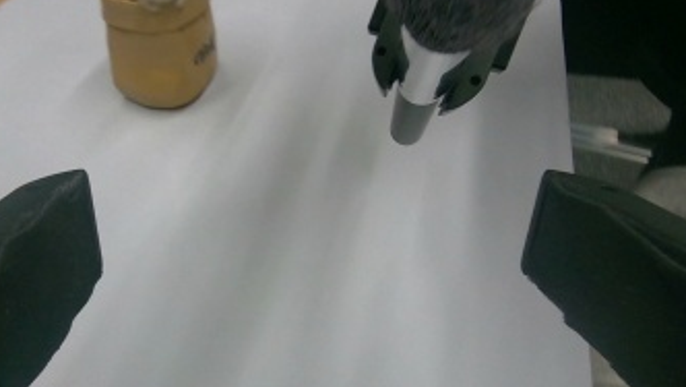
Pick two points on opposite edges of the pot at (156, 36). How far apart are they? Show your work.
Real size ≈ 7.0 cm
Edge pixels: (108, 37), (213, 25)
Apparent size = sqrt((213 - 108)^2 + (37 - 25)^2) = 106 px
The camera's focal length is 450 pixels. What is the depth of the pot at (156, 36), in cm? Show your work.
Distance = focal length * real size / apparent size = 450 * 7.0 / 106 = 29.7 cm
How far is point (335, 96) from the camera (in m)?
0.338
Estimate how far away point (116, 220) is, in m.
0.267
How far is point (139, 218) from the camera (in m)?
0.267
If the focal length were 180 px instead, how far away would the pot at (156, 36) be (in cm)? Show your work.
Distance = focal length * real size / apparent size = 180 * 7.0 / 106 = 11.9 cm
